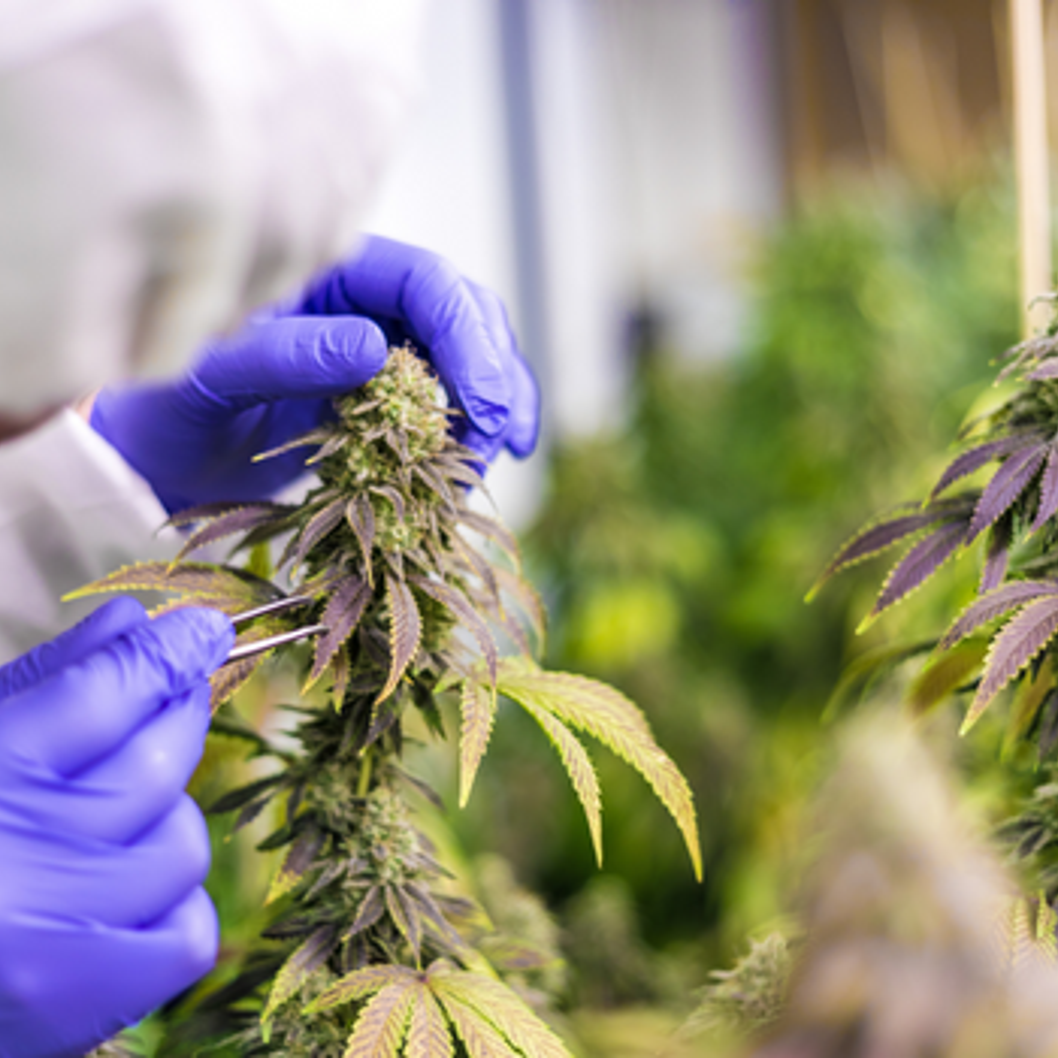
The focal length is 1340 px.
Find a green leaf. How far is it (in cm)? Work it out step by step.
Position in the image: (609, 730)
Endpoints: (512, 657), (702, 856)
Span in pixels = sqrt((702 - 512)**2 + (856 - 657)**2) = 275 px
Actual span ~ 6.5 cm
Distance = focal length * actual span / span in pixels = 1340 * 6.5 / 275 = 31.7 cm
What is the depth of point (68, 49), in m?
0.23
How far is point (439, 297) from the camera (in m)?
0.39
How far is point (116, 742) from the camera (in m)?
0.30
